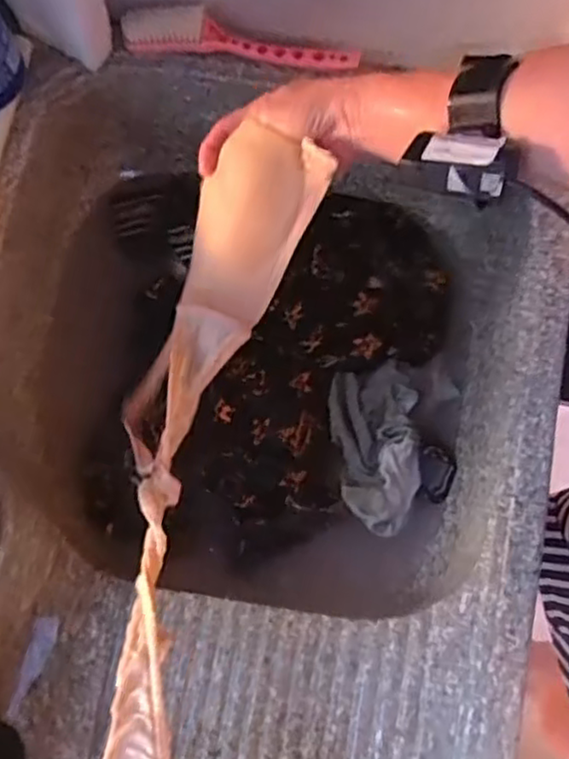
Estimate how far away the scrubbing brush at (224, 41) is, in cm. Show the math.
Opposite edges: (119, 28), (359, 54)
Physical size parallel to the image plane ≈ 22.3 cm
Apparent size = √((359 - 119)² + (54 - 28)²) = 241 px
Focal length ≈ 670 px
Depth = focal length · physical size / apparent size = 670 · 22.3 / 241 = 62.0 cm
